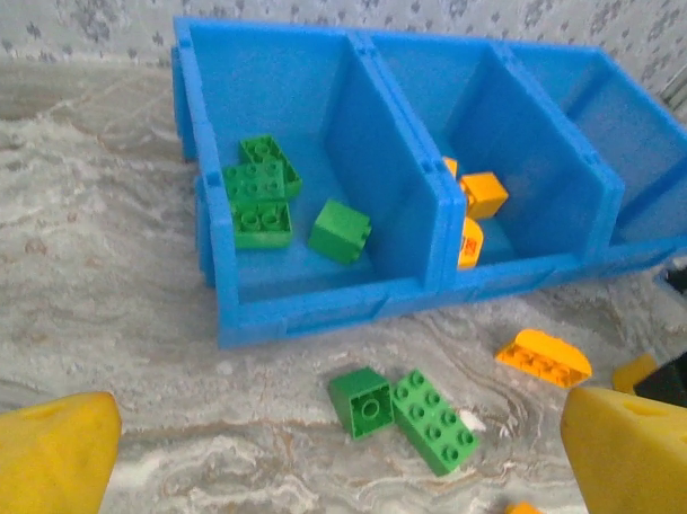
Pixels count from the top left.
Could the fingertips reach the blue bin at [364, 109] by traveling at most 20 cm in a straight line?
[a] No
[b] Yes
a
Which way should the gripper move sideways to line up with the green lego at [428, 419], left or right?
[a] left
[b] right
b
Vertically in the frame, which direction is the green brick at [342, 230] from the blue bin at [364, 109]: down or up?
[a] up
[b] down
b
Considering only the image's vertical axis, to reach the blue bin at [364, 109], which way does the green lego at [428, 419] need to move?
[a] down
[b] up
b
